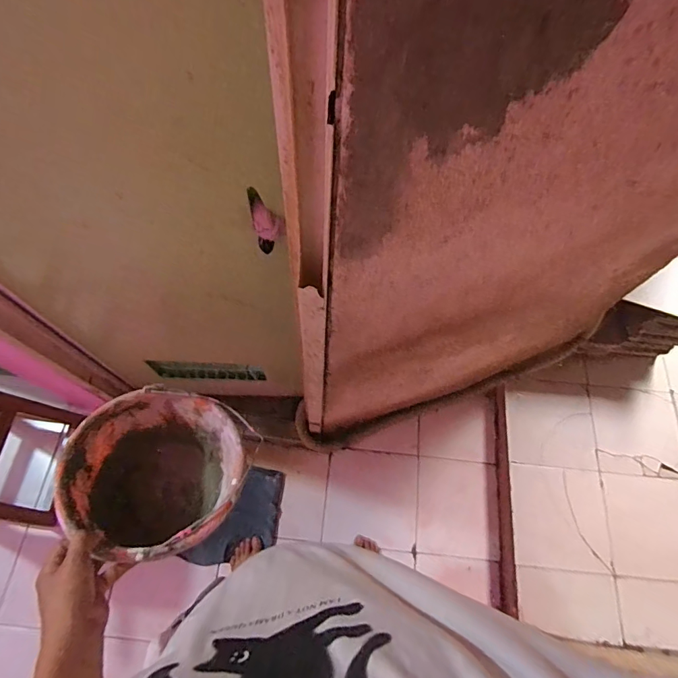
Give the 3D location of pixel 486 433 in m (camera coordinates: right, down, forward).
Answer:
(0.527, 0.339, 1.546)

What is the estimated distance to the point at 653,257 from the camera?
0.956 m

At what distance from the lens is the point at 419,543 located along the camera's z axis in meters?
1.417

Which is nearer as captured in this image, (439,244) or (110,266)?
(439,244)

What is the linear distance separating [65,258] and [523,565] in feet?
5.727

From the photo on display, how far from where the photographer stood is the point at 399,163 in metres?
0.404

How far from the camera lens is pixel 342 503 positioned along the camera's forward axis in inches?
58.20

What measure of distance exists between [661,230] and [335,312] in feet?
2.132

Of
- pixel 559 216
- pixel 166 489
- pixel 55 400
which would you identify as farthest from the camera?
pixel 55 400

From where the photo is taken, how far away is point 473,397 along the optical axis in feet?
5.134

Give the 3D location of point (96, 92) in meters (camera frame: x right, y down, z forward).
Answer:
(-0.635, -0.643, 1.128)

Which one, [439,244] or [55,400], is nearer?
[439,244]

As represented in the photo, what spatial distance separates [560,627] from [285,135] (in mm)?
1513

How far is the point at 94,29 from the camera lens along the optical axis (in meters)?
1.075

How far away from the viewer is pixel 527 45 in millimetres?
333

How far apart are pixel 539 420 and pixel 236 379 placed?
1053 millimetres

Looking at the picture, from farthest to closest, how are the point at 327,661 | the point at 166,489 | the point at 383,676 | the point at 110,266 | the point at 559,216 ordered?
1. the point at 110,266
2. the point at 166,489
3. the point at 559,216
4. the point at 327,661
5. the point at 383,676

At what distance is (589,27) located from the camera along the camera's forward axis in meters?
0.337

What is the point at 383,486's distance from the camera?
1.493 meters

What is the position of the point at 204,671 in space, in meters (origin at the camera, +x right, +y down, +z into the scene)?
(-0.093, 0.231, 0.300)

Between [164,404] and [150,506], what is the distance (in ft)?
0.606

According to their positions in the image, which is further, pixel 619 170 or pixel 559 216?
pixel 559 216

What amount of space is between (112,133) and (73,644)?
1244 millimetres
